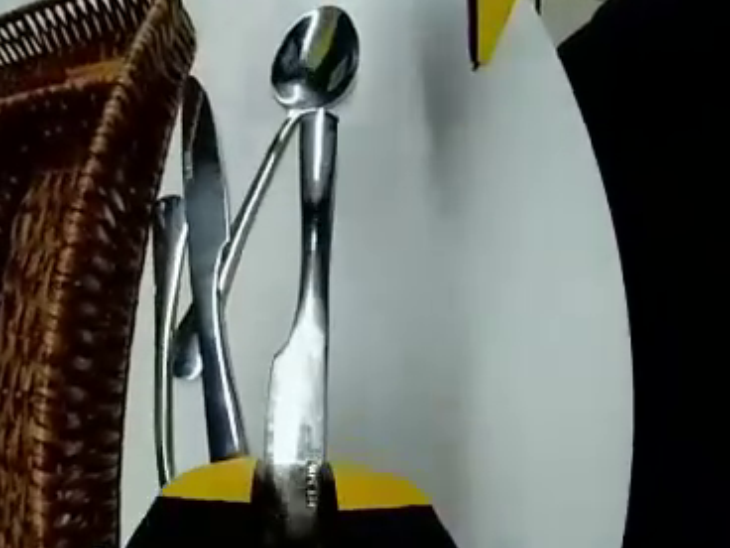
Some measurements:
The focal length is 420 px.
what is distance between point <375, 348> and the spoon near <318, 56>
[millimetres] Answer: ~141 mm
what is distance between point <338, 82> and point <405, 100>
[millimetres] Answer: ~37 mm
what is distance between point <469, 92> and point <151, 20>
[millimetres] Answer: ~170 mm
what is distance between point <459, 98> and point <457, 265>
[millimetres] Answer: ~97 mm
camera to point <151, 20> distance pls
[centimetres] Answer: ~15.3 cm
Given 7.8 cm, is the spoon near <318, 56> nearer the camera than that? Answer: nope
